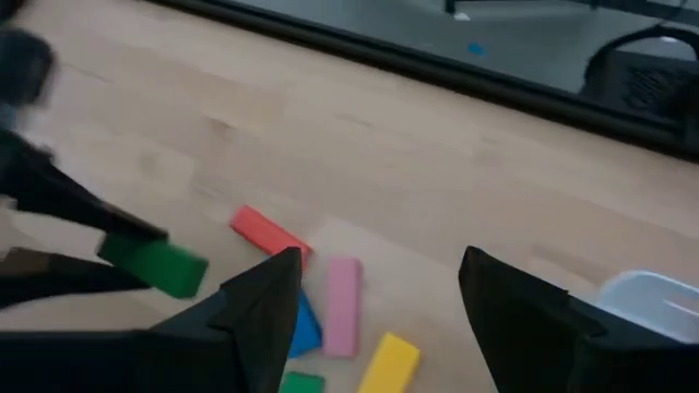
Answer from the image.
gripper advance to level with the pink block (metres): 0.13
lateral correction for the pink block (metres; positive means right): -0.02
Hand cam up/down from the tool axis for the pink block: down
